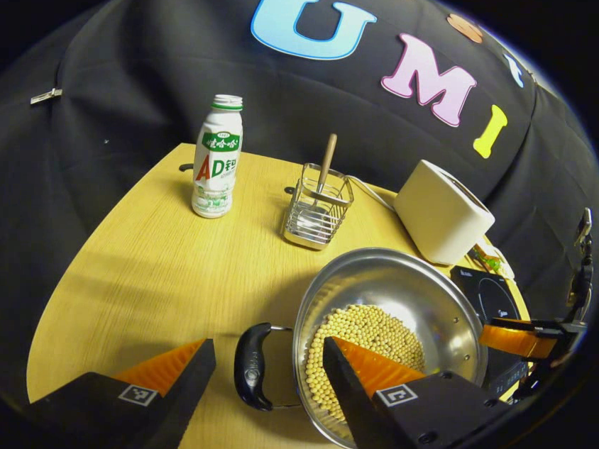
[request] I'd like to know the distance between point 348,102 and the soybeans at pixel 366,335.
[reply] 24.8 in
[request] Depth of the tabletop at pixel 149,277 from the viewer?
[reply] 8.0 in
